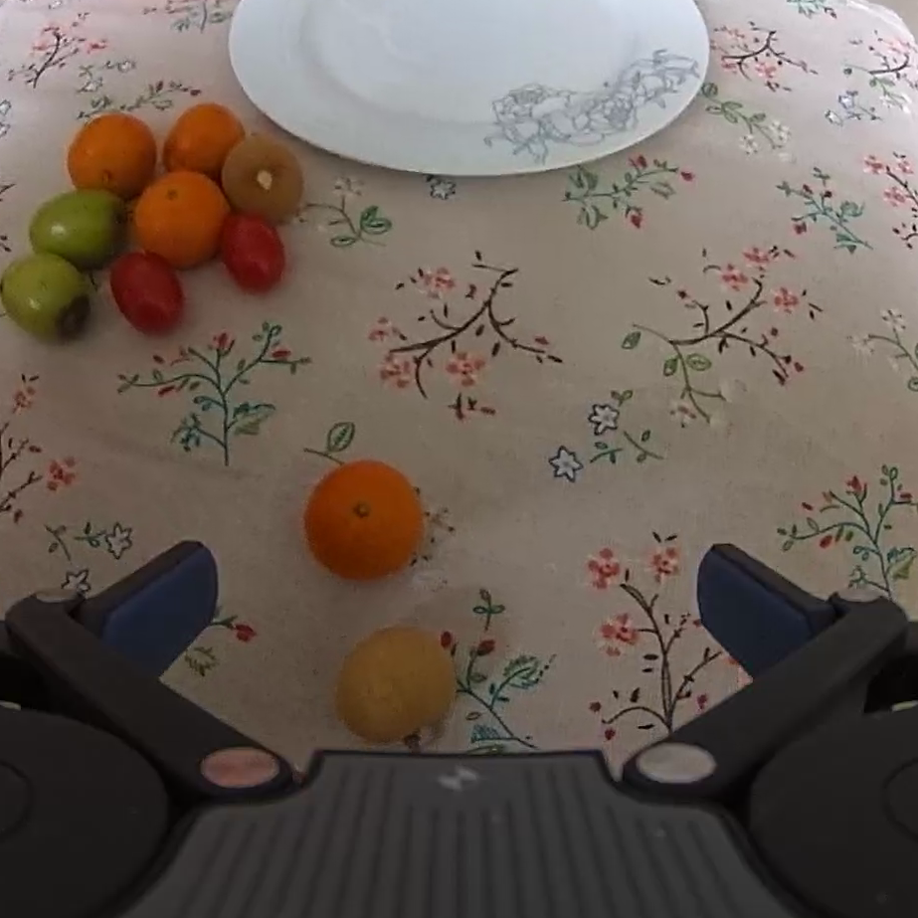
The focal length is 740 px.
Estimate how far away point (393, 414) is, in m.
0.21
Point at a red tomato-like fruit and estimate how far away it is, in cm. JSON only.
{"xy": [148, 292], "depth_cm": 21.3}
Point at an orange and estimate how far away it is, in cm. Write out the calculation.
Position in the image: (364, 512)
Edge pixels: (305, 534), (421, 505)
Span in the image = √((421 − 305)² + (534 − 505)²) = 120 px
Physical span ≈ 3.0 cm
Depth = focal length × physical span ÷ span in the image = 740 × 3.0 ÷ 120 = 18.5 cm
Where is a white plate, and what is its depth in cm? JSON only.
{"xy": [463, 41], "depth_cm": 29.4}
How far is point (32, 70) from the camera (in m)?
0.29
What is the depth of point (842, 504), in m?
0.21
